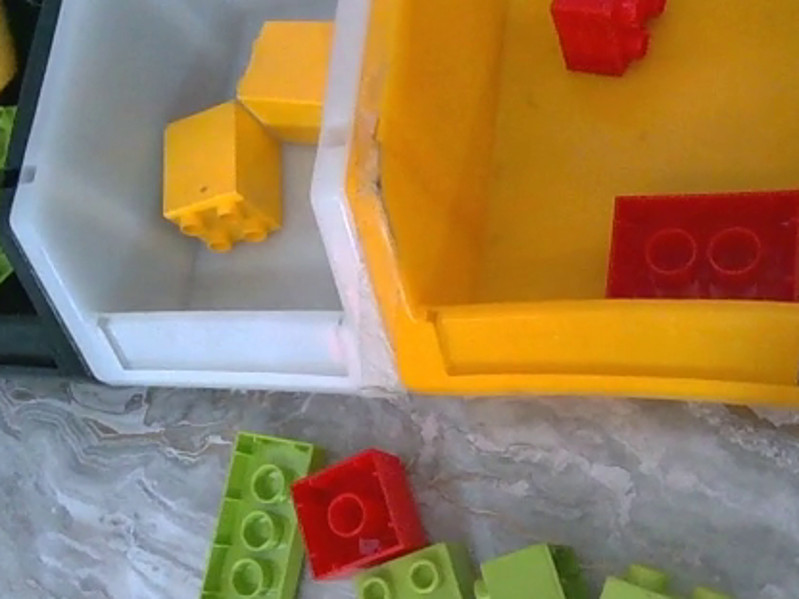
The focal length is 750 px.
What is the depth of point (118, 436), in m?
0.30
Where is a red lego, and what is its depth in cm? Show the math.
Position in the image: (356, 513)
Opposite edges: (302, 532), (412, 492)
Apparent size = sqrt((412 - 302)^2 + (532 - 492)^2) = 117 px
True size ≈ 3.6 cm
Depth = focal length * true size / apparent size = 750 * 3.6 / 117 = 23.1 cm
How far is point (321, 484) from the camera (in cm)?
23.6
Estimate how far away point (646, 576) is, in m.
0.18
